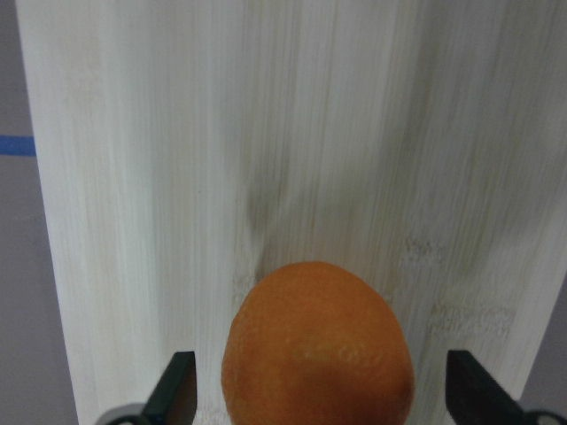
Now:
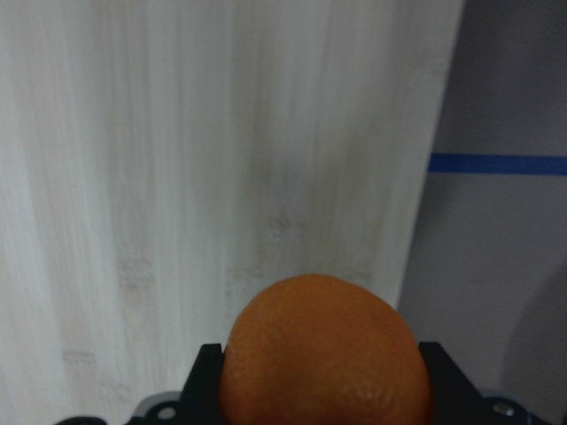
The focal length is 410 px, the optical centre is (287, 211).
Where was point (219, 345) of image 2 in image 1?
on the gripper
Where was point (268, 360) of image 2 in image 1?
moved
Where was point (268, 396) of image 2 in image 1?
moved
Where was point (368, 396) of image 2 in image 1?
moved
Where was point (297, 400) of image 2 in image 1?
moved
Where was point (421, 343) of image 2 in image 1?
on the gripper
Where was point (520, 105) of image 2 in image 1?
out of view
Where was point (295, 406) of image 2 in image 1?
moved
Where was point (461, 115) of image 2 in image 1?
out of view
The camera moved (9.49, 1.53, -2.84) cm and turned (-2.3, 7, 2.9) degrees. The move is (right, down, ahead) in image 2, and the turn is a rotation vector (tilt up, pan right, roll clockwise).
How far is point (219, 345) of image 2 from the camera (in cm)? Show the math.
Match in image 1: it moves with the camera, so can't triangulate
Depth by eye ~ 15.2 cm
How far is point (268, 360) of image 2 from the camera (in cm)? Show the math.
Match in image 1: it moved, so can't triangulate
Depth by eye ~ 11.3 cm
